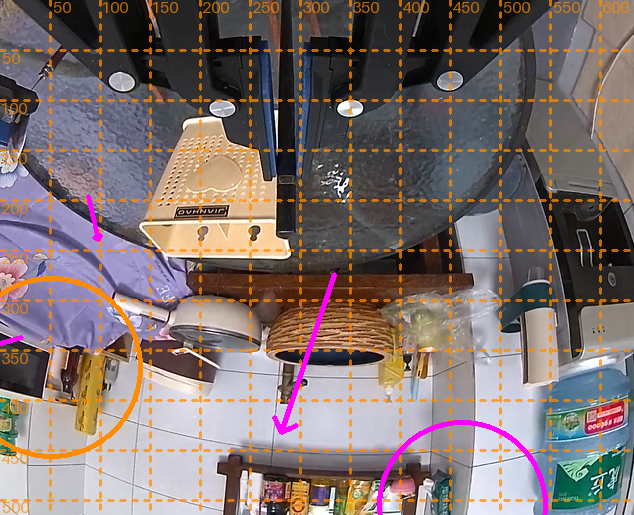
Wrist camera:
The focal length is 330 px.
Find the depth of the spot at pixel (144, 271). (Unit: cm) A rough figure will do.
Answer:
~83 cm
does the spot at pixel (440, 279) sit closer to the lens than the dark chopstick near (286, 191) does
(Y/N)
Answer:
N
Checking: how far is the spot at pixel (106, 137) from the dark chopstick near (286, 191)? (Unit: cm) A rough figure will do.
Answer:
~40 cm
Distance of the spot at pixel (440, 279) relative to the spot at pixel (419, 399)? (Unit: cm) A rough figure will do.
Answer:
~56 cm
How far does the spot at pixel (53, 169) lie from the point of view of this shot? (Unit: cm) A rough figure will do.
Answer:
~40 cm
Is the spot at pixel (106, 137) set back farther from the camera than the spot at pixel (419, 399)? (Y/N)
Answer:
N
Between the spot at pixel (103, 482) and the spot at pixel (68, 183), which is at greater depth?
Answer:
the spot at pixel (103, 482)
